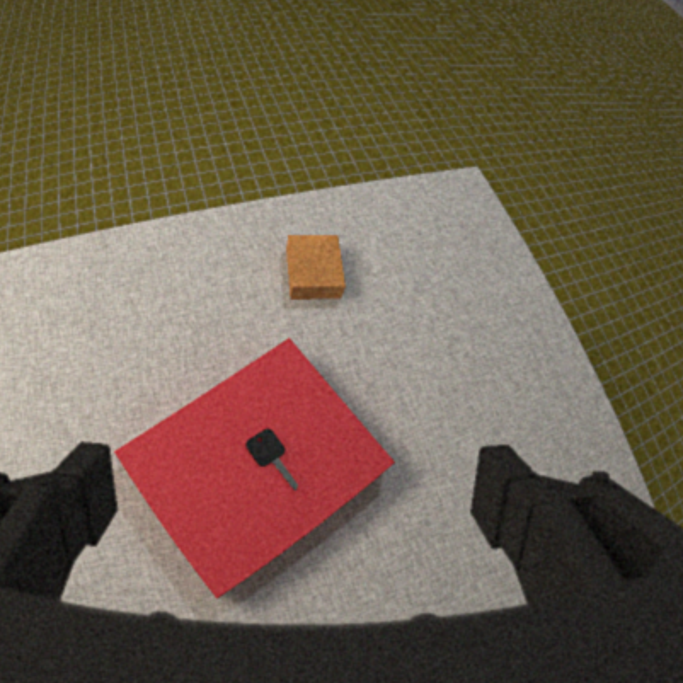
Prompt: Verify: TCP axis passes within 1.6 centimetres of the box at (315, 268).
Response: No

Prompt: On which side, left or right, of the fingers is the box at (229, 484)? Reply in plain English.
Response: From the hand's current position, the box at (229, 484) is to the left.

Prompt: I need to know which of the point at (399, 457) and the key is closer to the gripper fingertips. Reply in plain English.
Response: Considering the point at (399, 457) and the key, the one nearest the gripper tips turns out to be the key.

